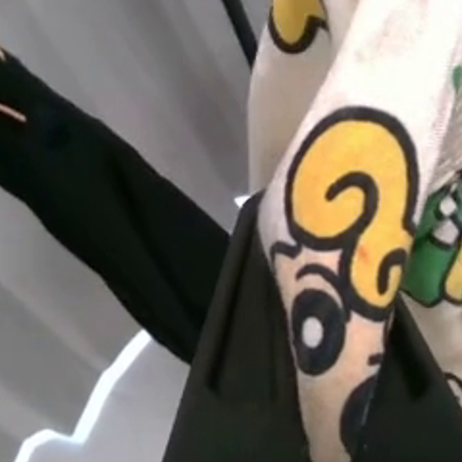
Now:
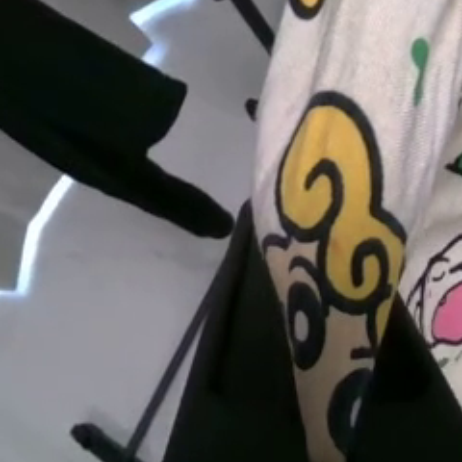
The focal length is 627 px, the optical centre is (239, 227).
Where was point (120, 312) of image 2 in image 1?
out of view
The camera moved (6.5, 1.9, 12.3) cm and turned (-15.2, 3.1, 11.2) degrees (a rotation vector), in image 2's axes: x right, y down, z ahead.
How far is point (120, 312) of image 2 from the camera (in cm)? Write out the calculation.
Same point in image 1: out of view, so can't triangulate
Depth: about 124.6 cm
